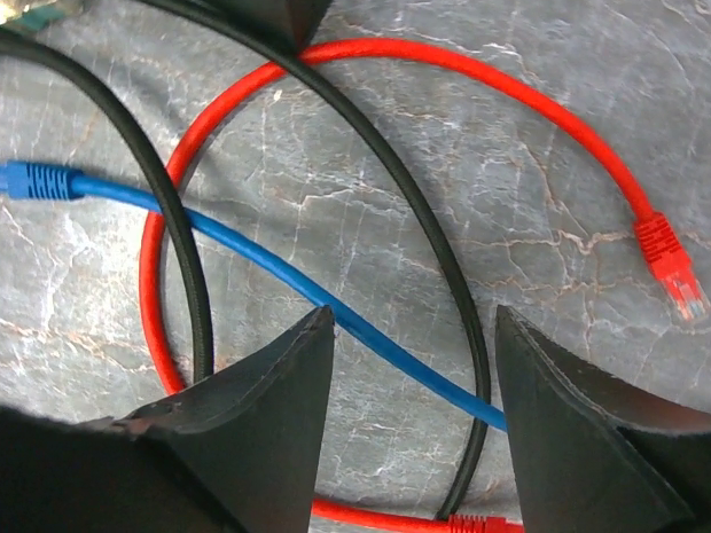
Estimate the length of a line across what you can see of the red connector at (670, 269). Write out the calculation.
True size ≈ 1.3 cm
Edges: (656, 278), (689, 258)
Size in the image = √((689 − 656)² + (278 − 258)²) = 39 px
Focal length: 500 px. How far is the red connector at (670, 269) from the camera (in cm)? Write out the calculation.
Distance from the camera = focal length × true size / size in the image = 500 × 1.3 / 39 = 16.7 cm
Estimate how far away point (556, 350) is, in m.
0.106
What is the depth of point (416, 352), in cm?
19.1
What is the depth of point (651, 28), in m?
0.172
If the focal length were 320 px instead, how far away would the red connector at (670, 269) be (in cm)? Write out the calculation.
Distance from the camera = focal length × true size / size in the image = 320 × 1.3 / 39 = 10.7 cm
